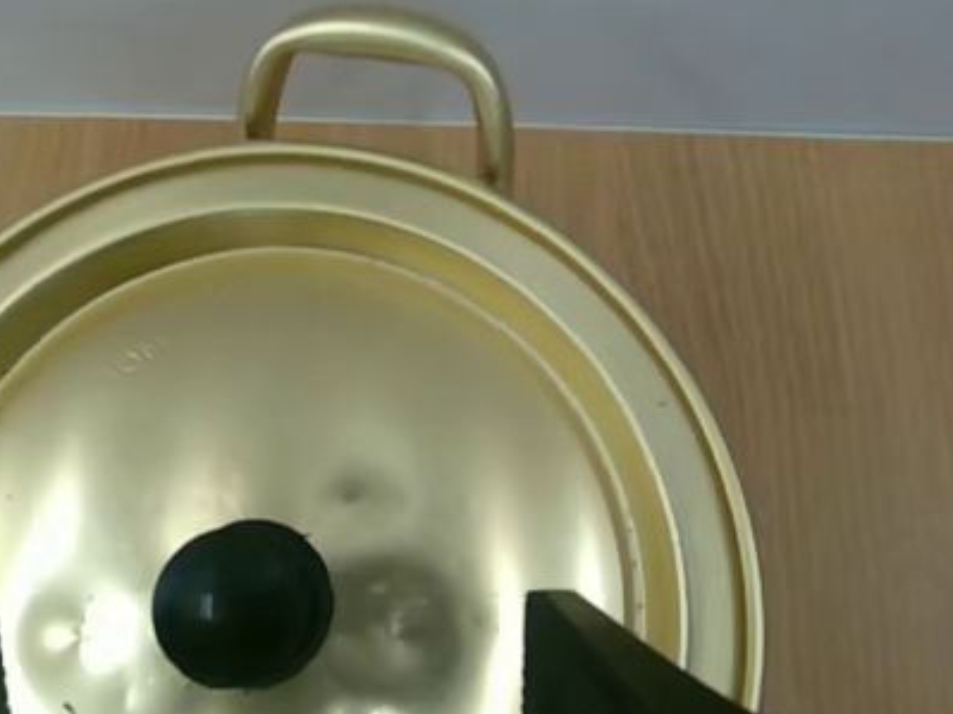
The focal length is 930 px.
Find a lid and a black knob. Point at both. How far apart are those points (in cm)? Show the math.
Lid: at (328, 349), depth ≈ 17.5 cm
Black knob: at (242, 595), depth ≈ 13.7 cm
Offset in the image plane ≈ 4.0 cm
Depth offset = 17.5 − 13.7 = 3.8 cm
Straight-line distance = √(offset in the image plane² + depth offset²) = √(4.0² + 3.8²) = 5.5 cm
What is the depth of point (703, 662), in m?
0.159
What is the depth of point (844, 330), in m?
0.243
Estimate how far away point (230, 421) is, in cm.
17.1
